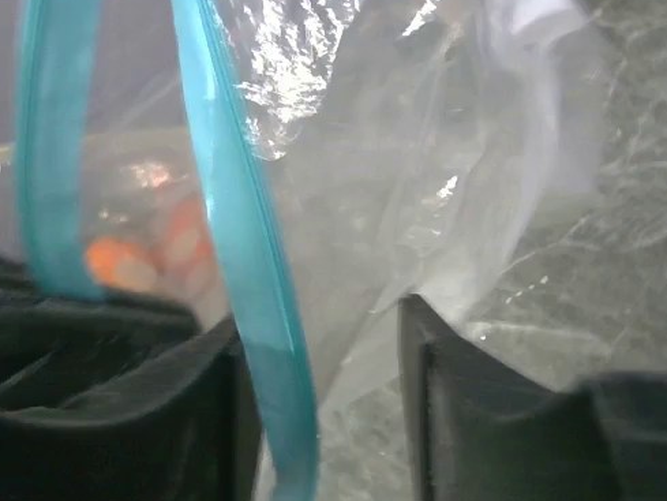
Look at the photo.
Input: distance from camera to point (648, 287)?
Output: 37.2 centimetres
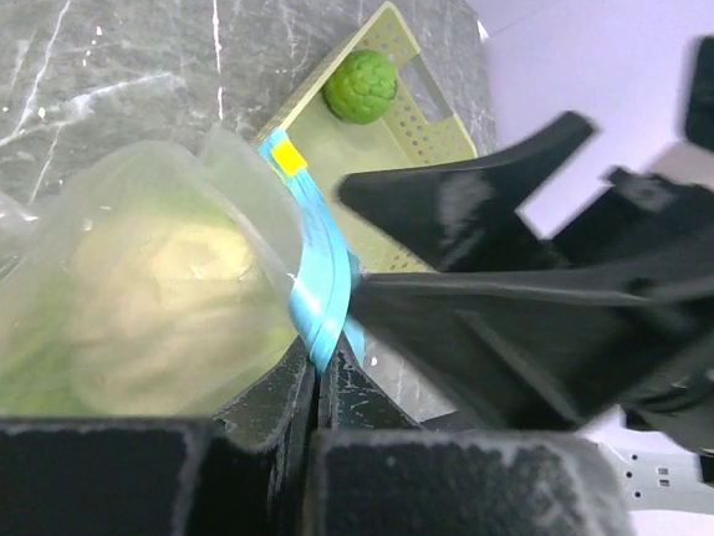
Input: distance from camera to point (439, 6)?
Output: 81.3 centimetres
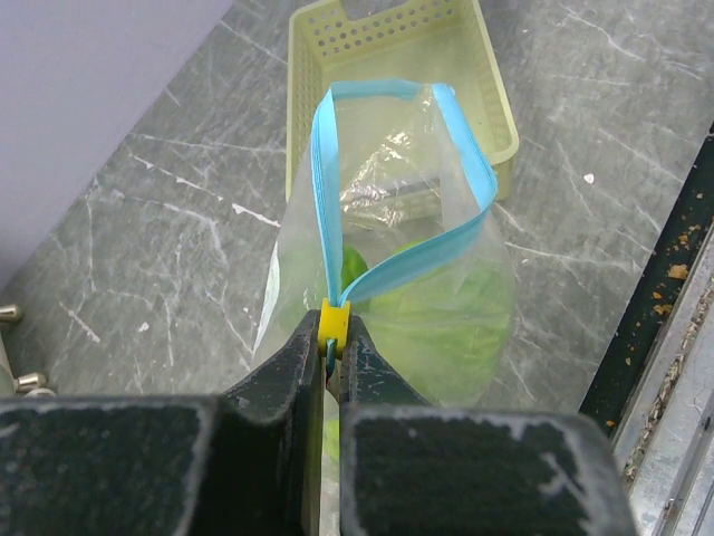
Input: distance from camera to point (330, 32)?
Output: 54.4 centimetres
